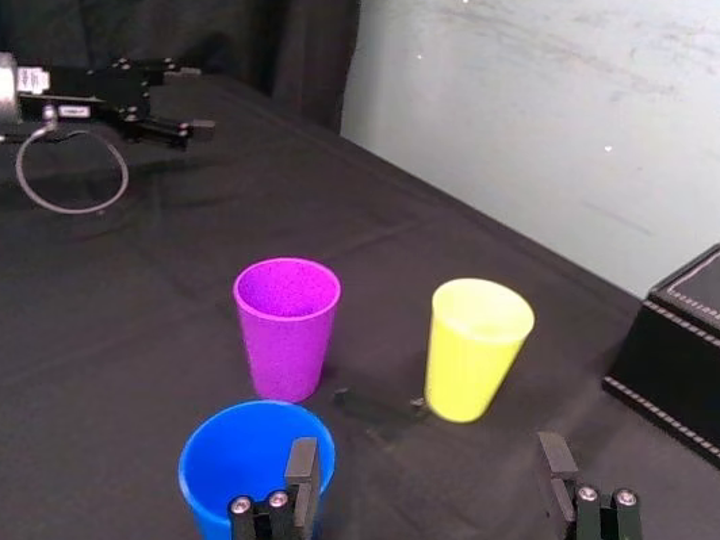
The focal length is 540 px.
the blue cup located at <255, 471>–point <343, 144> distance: 56.1 centimetres
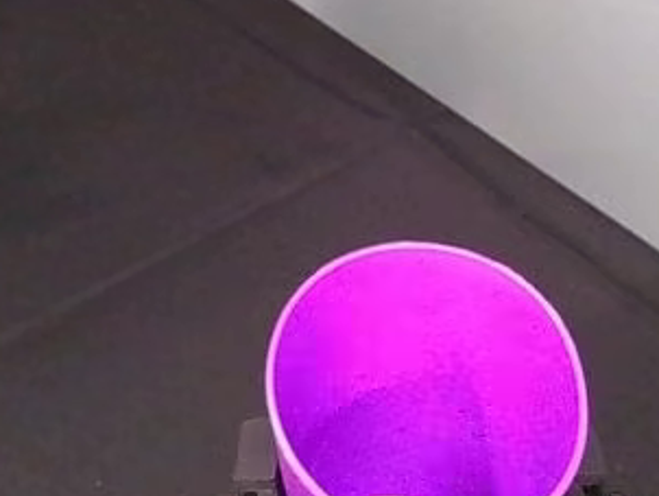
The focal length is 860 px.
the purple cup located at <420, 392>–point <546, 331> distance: 3.6 centimetres
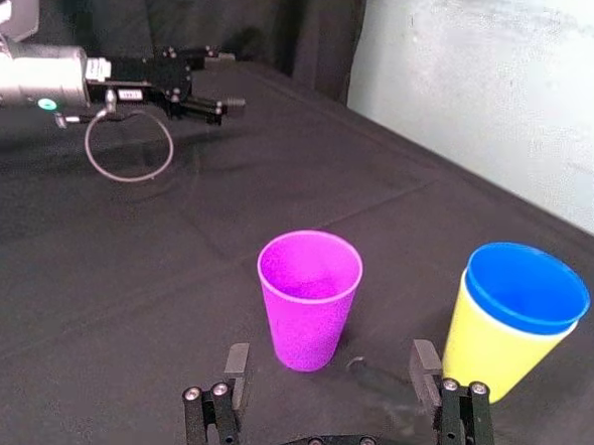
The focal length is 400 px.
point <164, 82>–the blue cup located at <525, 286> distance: 35.9 centimetres
